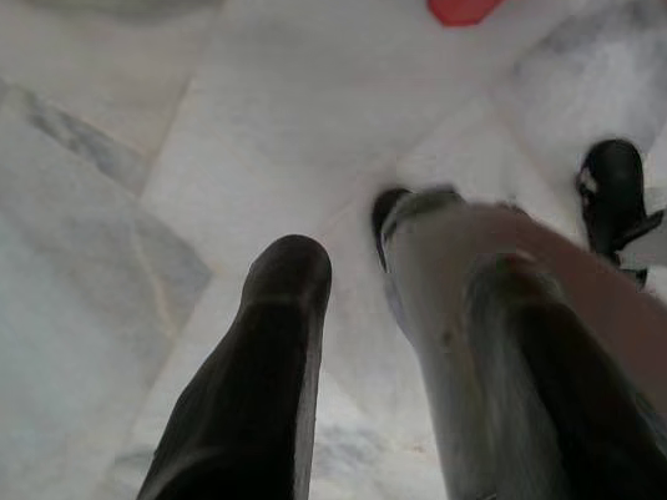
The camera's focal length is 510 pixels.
the surface at [398, 461] depth estimate: 68 cm
the surface at [370, 466]/the surface at [218, 349] closer to camera: The surface at [218, 349]
estimated depth of the surface at [135, 23]: 58 cm
distance camera to the surface at [368, 192]: 61 cm
depth reading for the surface at [355, 100]: 58 cm
